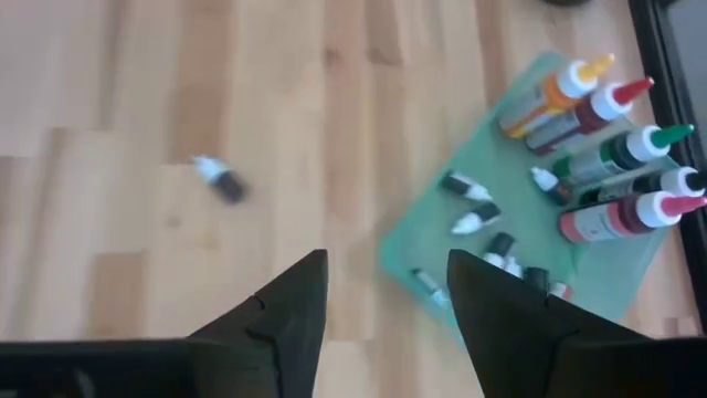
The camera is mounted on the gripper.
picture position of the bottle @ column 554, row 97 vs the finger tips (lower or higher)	higher
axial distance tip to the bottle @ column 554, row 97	22 centimetres
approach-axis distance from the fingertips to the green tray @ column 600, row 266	22 centimetres
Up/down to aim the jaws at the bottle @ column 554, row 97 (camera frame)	up
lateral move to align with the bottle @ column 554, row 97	16 centimetres right
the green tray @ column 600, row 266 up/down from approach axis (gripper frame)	13 centimetres down
